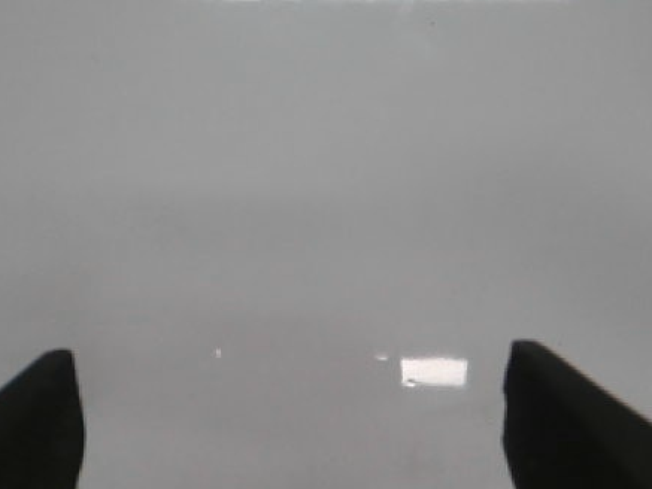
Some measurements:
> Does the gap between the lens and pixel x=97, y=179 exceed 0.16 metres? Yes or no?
Yes.
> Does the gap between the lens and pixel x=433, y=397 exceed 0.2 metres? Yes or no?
Yes.
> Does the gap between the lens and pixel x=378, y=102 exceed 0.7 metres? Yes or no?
No.
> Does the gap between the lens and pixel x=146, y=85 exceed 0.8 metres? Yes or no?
No.
